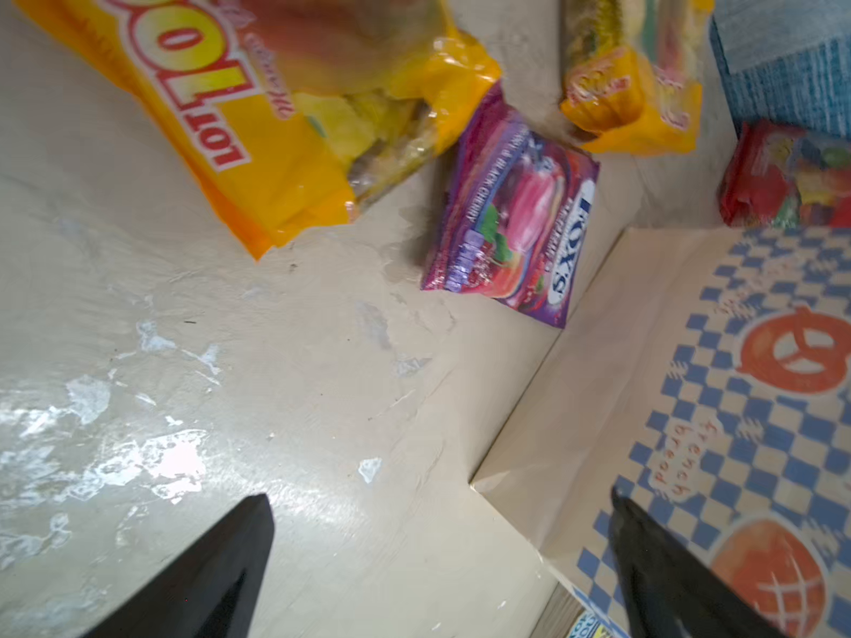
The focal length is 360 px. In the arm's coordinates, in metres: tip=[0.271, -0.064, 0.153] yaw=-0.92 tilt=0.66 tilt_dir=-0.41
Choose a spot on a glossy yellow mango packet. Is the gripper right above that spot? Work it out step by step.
Glossy yellow mango packet: at (632, 43)
Spot straight below the gripper: (297, 370)
Gap right in the image ≈ 0.213 m
Gap up in the image ≈ 0.192 m
Image right, in the arm's axes = (cos(yaw), sin(yaw)) = (cos(-0.92), sin(-0.92)) = (0.606, -0.796)
Image up, in the arm's axes = (-sin(yaw), cos(yaw)) = (0.796, 0.606)
Move = gap right × image right + gap up × image up = 0.213 × (0.606, -0.796) + 0.192 × (0.796, 0.606) = (0.282, -0.053) m
Goal = tip + move = (0.271, -0.064) + (0.282, -0.053) = (0.553, -0.117) m
Length of the move = √(0.282² + (-0.053)²) = 0.287 m
Lined up (within 0.02 m)? 0.287 ≥ 0.02, so no
